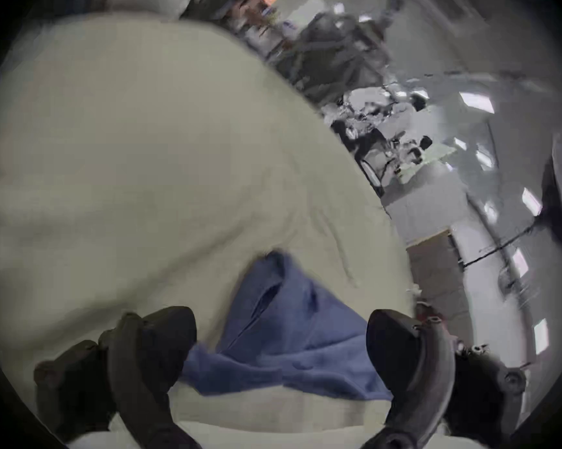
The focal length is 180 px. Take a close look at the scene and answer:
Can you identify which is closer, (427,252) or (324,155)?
(324,155)

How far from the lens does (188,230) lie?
134mm

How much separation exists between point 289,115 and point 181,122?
37.2 centimetres

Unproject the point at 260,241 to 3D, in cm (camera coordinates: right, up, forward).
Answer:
(-2.1, -1.7, 18.6)

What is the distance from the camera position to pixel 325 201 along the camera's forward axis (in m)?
0.354

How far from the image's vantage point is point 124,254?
9.0 centimetres

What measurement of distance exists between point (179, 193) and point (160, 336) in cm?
11.7

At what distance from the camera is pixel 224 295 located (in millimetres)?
132

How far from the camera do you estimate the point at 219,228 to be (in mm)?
156

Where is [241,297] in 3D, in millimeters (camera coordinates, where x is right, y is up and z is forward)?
(-32, -59, 139)

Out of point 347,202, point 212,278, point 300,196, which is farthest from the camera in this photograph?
point 347,202

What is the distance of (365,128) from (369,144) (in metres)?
0.363

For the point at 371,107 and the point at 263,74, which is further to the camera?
the point at 371,107

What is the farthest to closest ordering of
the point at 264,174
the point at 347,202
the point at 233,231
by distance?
the point at 347,202, the point at 264,174, the point at 233,231

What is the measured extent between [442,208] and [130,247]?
12.582ft

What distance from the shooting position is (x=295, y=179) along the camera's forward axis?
302mm

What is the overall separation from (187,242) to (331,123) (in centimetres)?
420.6

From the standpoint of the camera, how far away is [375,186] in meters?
2.722

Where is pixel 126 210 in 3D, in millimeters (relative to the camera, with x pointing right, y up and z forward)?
(-110, 11, 102)

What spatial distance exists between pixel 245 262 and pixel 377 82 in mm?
1134

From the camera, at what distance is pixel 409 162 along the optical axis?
2404mm

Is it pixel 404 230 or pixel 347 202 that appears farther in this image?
pixel 404 230

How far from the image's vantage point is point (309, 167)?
0.377 metres
